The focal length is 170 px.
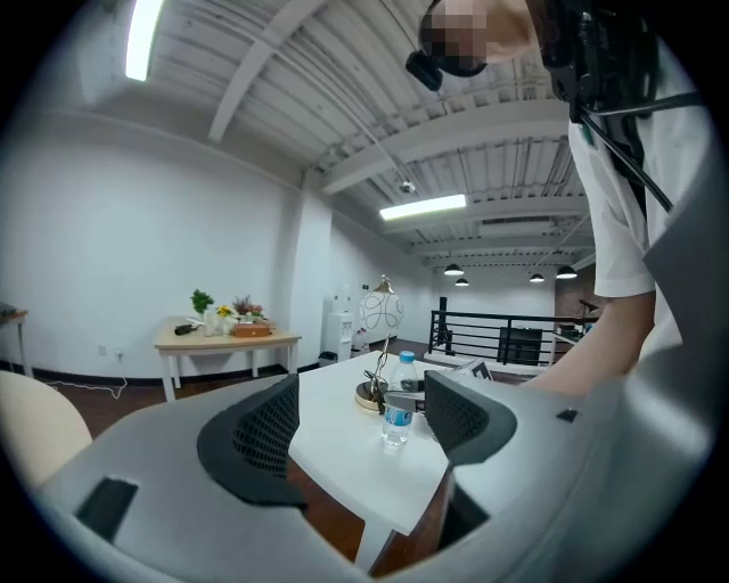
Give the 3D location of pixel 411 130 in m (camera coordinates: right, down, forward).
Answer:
(0.565, -1.766, 1.483)

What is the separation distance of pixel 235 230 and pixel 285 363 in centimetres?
183.5

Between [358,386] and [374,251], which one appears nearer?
[358,386]

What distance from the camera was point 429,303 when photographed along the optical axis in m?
6.614

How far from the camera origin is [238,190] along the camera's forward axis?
5.485ft

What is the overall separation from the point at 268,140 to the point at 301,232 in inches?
54.27

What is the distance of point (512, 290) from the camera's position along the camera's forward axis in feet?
14.999

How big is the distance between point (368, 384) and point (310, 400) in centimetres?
21.4

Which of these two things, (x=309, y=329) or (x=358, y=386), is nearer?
(x=358, y=386)

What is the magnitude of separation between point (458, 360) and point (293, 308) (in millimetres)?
3741

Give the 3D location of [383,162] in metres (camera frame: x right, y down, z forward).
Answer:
(0.255, -1.461, 1.733)

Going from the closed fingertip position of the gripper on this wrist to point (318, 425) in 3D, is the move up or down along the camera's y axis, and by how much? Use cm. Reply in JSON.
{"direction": "down", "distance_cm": 30.8}

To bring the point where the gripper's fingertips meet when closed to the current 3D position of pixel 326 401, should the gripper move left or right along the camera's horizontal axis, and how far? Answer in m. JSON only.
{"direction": "left", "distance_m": 0.121}

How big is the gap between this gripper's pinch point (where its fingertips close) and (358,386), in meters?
0.535

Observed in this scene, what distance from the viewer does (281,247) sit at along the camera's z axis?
2254 millimetres

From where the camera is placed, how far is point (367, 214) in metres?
3.756

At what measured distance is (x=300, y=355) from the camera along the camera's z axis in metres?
2.244

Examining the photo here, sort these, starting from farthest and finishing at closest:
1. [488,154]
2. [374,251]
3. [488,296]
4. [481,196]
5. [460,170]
[488,296] → [374,251] → [481,196] → [460,170] → [488,154]

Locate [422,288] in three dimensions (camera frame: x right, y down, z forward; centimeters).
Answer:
(244.3, 4.7, 669.8)

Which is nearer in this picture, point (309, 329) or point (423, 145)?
point (423, 145)

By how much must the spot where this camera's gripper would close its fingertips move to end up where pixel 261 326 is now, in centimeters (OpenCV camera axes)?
(-78.8, 25.0, 110.6)

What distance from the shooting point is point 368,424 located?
39.9cm

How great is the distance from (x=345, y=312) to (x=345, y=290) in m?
0.357

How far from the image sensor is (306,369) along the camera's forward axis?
2340mm

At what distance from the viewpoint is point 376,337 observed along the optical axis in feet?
15.418

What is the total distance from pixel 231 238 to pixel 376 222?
3.206 meters

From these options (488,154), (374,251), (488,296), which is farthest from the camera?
(488,296)
